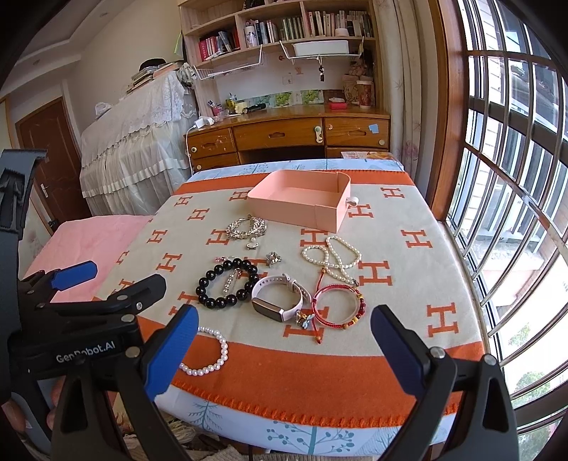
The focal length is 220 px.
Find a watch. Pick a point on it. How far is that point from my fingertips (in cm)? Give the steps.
Where the fingertips would meet: pixel (286, 304), depth ≈ 12.9 cm
Watch: pixel (265, 307), depth ≈ 24.6 cm
Forward = object depth − fingertip depth = 24.6 − 12.9 = 11.7 cm
Right of the fingertips ≈ -2.4 cm
Down from the fingertips ≈ 3.8 cm
Distance = √(forward² + right² + down²) = √(11.7² + (-2.4)² + 3.8²) = 12.5 cm
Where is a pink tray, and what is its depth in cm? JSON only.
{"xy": [320, 199], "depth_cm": 43.7}
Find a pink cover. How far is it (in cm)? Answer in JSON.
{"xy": [99, 239], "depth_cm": 75.2}
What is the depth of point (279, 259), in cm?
32.4
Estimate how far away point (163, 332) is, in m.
0.079
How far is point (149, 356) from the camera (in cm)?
6.3
